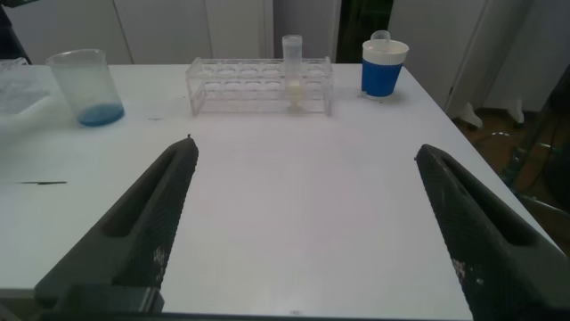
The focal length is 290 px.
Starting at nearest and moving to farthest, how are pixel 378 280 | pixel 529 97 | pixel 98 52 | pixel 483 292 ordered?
pixel 483 292, pixel 378 280, pixel 98 52, pixel 529 97

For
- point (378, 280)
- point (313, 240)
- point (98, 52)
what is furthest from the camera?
point (98, 52)

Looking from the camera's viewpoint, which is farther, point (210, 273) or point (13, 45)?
point (13, 45)

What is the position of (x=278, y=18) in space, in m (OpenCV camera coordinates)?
(-0.020, -0.643, 1.274)

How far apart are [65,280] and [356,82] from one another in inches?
23.70

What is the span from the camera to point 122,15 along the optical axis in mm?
1284

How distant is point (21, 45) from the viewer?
122.5 cm

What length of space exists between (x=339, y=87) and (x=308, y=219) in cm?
34.7

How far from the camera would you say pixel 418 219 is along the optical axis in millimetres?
316

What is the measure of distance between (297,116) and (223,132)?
0.125m

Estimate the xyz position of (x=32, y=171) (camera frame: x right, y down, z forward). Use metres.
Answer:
(-0.340, 0.011, 0.388)

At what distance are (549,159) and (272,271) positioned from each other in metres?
1.573

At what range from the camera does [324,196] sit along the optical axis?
1.133ft

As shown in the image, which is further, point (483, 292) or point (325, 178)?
point (325, 178)

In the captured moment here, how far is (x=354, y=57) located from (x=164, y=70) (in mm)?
2156

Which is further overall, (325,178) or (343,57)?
(343,57)

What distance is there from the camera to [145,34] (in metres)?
1.332

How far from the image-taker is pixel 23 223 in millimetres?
319

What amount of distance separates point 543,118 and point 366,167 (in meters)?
0.919

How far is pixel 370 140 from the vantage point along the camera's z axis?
0.433m

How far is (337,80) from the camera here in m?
0.608

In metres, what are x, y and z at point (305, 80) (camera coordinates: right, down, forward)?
(0.037, -0.139, 0.486)

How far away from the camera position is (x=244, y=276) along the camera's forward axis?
26.9cm
